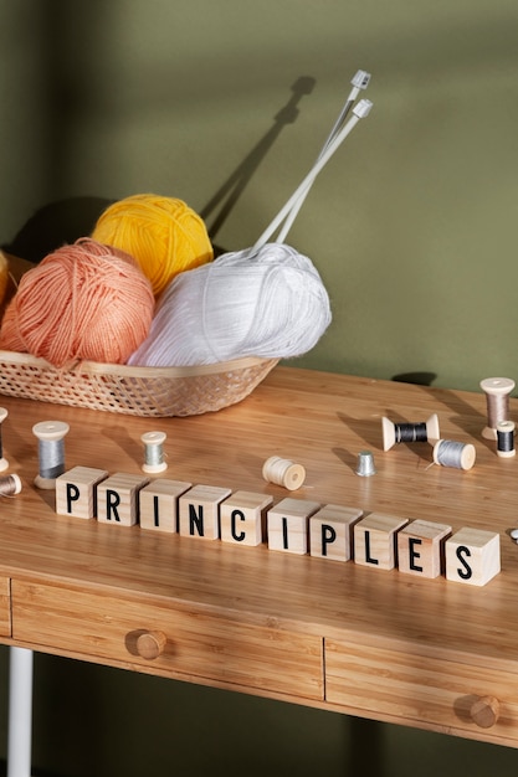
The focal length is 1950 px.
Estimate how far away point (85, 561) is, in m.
1.25
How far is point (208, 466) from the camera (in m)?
1.38
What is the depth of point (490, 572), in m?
1.21
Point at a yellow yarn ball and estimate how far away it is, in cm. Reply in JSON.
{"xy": [155, 236], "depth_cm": 149.7}
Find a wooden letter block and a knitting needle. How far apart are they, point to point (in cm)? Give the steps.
Wooden letter block: pixel (472, 556), depth: about 119.8 cm
Knitting needle: pixel (316, 169), depth: about 144.5 cm
Offset across the image: about 28.0 cm
Depth offset = 144.5 - 119.8 = 24.7 cm
Distance = sqrt(offset across the image^2 + depth offset^2) = sqrt(28.0^2 + 24.7^2) = 37.3 cm
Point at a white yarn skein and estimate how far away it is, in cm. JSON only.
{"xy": [237, 310], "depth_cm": 142.7}
